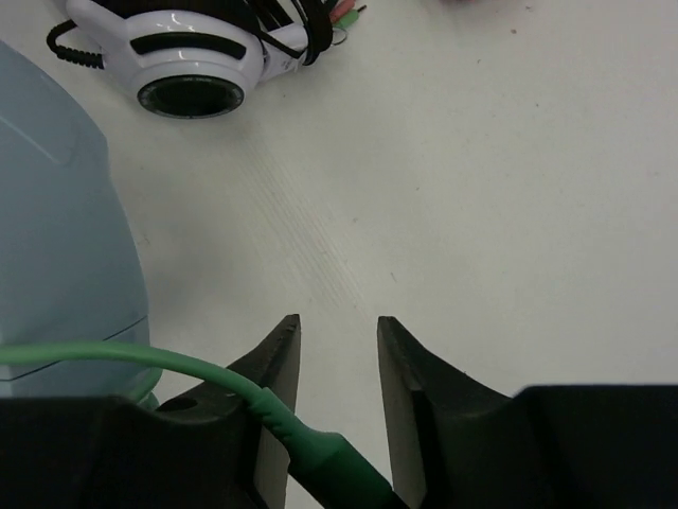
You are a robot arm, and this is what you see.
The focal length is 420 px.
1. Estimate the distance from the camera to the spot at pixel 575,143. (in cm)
41.1
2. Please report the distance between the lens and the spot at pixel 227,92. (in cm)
26.7
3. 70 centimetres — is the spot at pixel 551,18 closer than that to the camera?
yes
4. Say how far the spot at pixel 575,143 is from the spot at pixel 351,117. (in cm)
23.3
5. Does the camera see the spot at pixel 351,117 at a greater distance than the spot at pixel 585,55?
no
